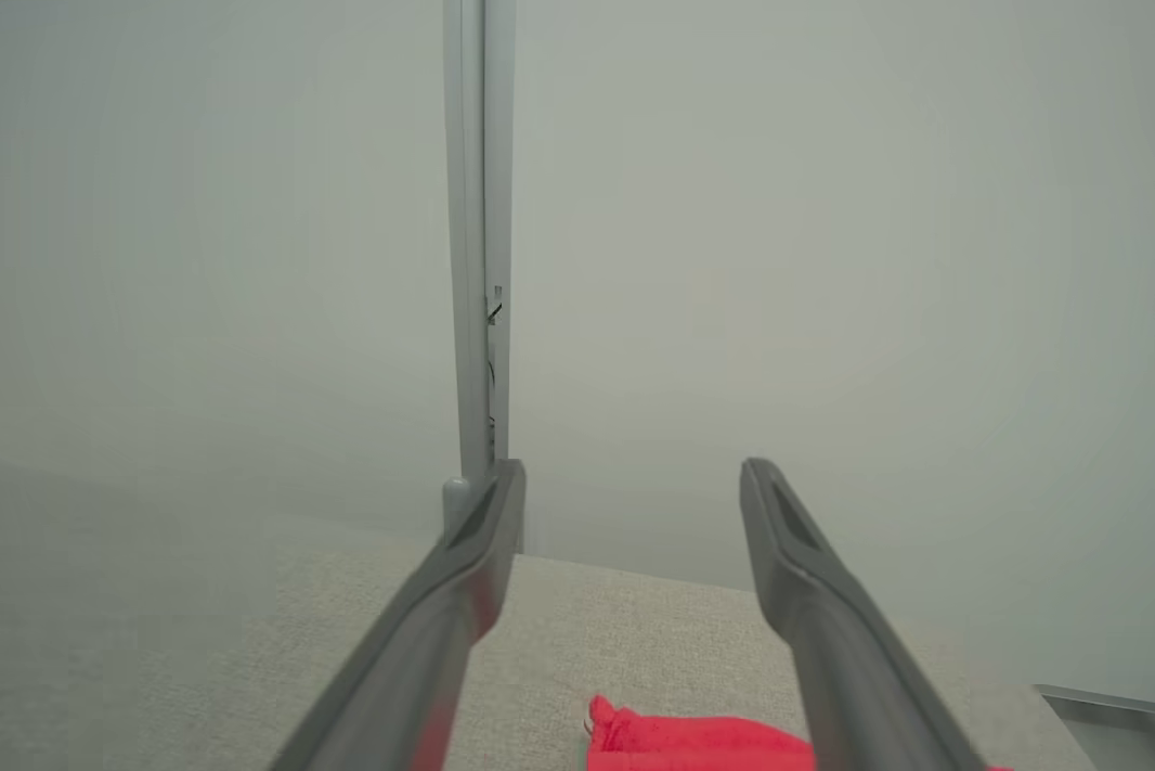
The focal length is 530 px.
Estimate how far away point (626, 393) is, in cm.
63.7
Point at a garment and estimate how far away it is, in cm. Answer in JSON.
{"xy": [688, 739], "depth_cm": 21.8}
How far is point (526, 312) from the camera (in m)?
0.618
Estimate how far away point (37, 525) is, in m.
0.380
